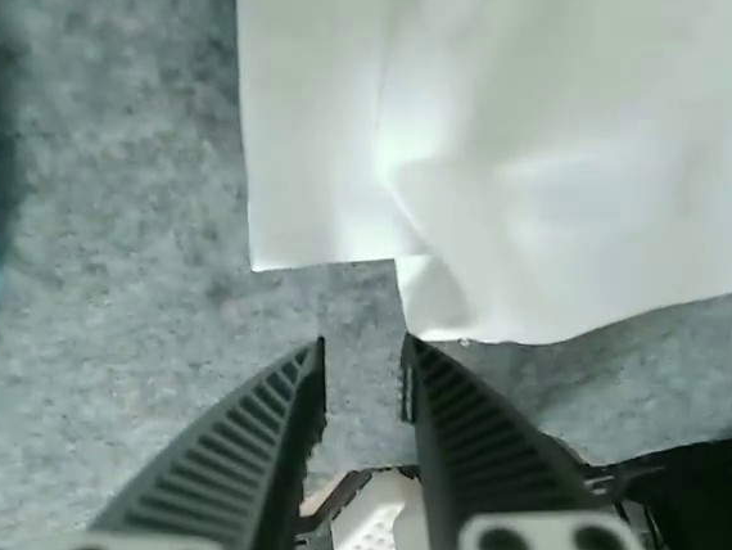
Q: From the camera's point of view, is the spot at pixel (375,441) more than 0.09m away? Answer yes or no.
A: yes
Q: Need depth of the spot at pixel (509,49) from the camera. Give it in m.
A: approximately 0.115m
Q: Is the spot at pixel (647,76) nearer to the camera than the spot at pixel (590,499), or the other way round?
A: the spot at pixel (590,499)
